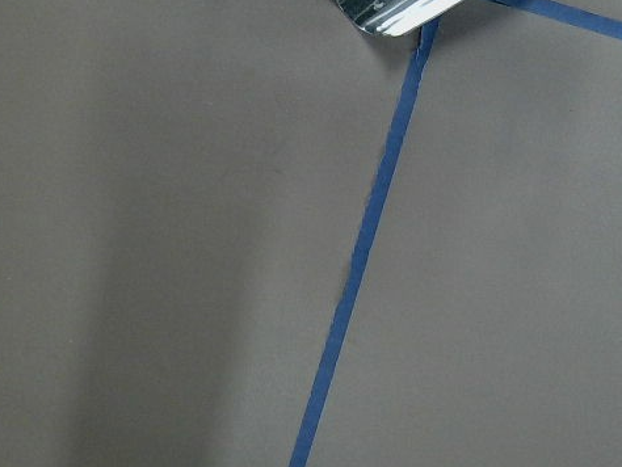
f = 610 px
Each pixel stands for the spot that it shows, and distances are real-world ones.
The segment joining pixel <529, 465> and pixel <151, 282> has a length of 26.1 cm.
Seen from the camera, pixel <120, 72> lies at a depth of 36.7 cm.
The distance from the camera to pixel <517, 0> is 35.2 cm.
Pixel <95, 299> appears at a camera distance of 38.2 cm.
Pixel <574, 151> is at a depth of 36.0 cm.
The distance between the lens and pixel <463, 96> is 35.9 cm.
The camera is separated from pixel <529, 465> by 38.0 cm.
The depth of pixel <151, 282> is 38.0 cm.
